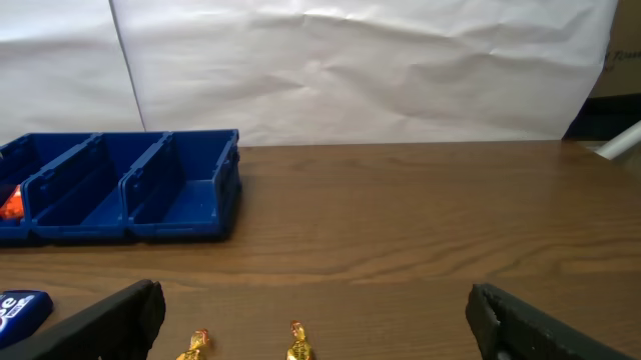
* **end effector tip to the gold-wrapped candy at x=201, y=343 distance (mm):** 211
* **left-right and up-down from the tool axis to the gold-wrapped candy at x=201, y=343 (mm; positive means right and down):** -96, 163
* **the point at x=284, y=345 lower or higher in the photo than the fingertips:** lower
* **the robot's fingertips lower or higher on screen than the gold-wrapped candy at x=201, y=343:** higher
